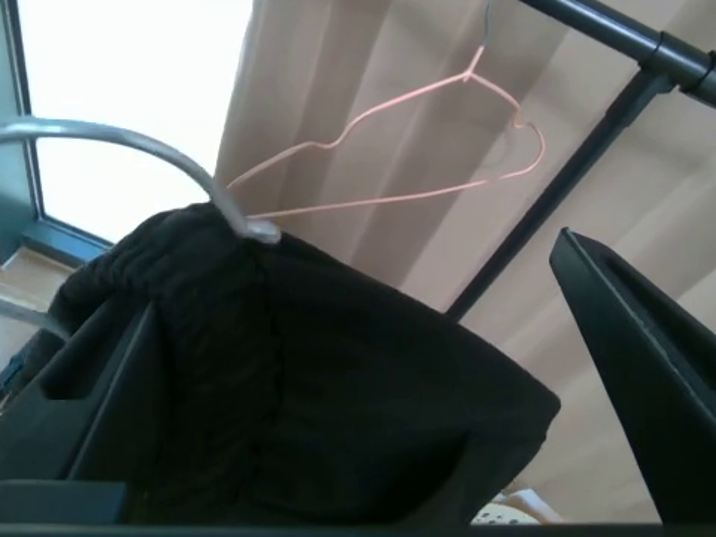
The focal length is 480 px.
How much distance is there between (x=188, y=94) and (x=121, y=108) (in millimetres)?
195

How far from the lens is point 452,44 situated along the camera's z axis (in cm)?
61.6

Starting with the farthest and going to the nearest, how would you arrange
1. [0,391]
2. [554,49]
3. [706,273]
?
[0,391], [706,273], [554,49]

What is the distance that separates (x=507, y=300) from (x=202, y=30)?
761mm

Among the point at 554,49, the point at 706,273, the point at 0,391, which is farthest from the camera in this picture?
the point at 0,391

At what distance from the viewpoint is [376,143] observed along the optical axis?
0.755 metres

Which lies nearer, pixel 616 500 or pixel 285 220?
pixel 285 220

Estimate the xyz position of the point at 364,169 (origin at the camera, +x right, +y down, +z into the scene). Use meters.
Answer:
(0.009, -0.162, 0.787)

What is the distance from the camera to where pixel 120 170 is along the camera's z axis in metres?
1.238

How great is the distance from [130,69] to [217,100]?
8.12 inches

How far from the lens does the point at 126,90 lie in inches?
41.13

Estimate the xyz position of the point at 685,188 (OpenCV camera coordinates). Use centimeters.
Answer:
(44.7, -10.9, 66.4)

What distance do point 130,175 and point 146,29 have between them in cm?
43.5

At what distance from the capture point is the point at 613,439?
107.2 cm

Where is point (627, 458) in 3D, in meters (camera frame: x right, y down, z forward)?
(0.618, 0.438, 1.112)

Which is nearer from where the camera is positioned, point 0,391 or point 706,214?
point 706,214

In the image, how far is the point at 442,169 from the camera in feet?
2.433

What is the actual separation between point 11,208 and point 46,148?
19.3cm

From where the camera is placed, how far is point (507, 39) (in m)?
0.594

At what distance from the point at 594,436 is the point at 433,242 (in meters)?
0.651

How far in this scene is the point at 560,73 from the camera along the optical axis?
1.971 feet

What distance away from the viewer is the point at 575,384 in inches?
38.18

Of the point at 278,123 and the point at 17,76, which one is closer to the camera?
the point at 278,123
